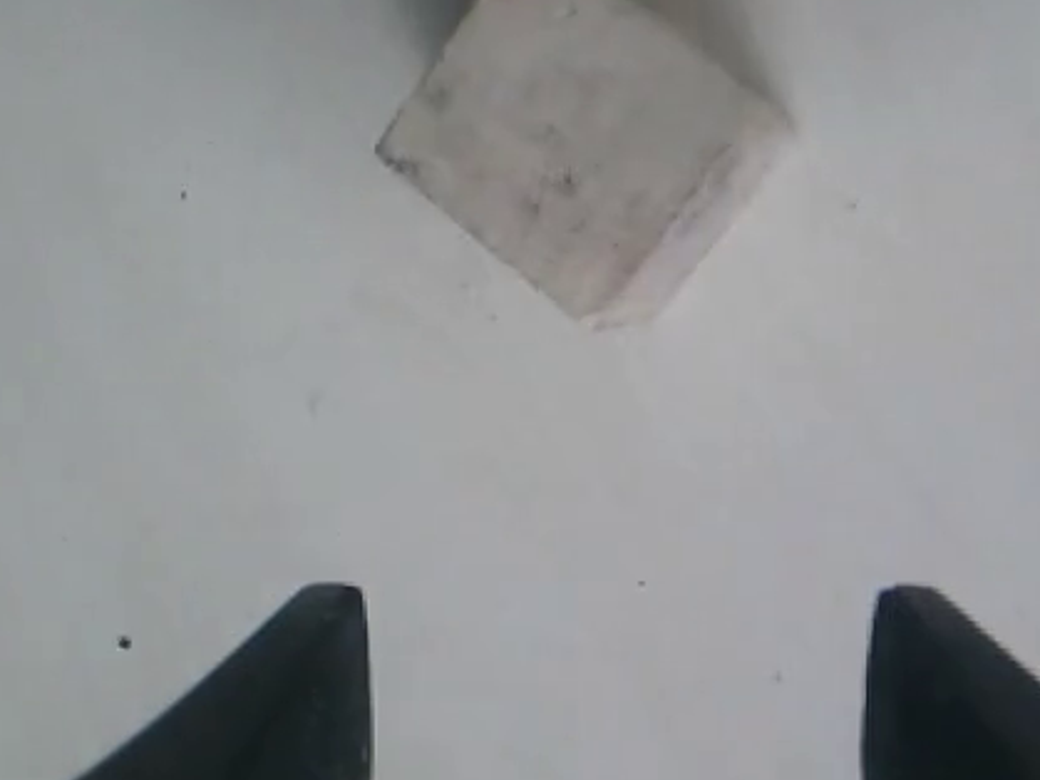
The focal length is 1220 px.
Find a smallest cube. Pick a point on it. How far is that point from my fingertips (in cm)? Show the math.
Where the fingertips would meet: at (609, 659), depth ≈ 12.0 cm
Smallest cube: at (572, 132), depth ≈ 15.3 cm
Forward = object depth - fingertip depth = 15.3 - 12.0 = 3.3 cm
Right of the fingertips ≈ -0.5 cm
Down from the fingertips ≈ -5.7 cm
Distance = √(forward² + right² + down²) = √(3.3² + (-0.5)² + (-5.7)²) = 6.6 cm
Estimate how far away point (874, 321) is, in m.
0.188
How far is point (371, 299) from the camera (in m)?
0.208
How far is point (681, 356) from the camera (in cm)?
19.5
